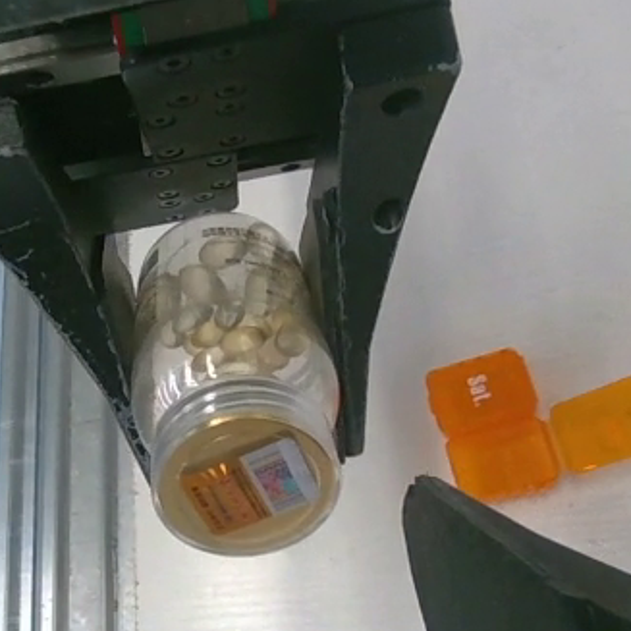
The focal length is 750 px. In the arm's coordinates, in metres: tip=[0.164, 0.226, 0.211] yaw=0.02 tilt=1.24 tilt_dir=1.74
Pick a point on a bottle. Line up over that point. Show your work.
Bottle: at (234, 369)
Going straight down, the gripper lands at: (206, 495)
Error right in the picture ≈ 0.005 m
Error up in the picture ≈ 0.029 m
Picture right, in the arm's axes = (cos(yaw), sin(yaw)) = (cos(0.02), sin(0.02)) = (1.000, 0.020)
Picture up, in the arm's axes = (-sin(yaw), cos(yaw)) = (-0.020, 1.000)
Move = error right × picture right + error up × picture up = 0.005 × (1.000, 0.020) + 0.029 × (-0.020, 1.000) = (0.004, 0.029) m
Goal = tip + move = (0.164, 0.226) + (0.004, 0.029) = (0.168, 0.255) m
Distance to move = √(0.004² + 0.029²) = 0.029 m
Lined up already (within 0.02 m)? 0.029 ≥ 0.02, so no
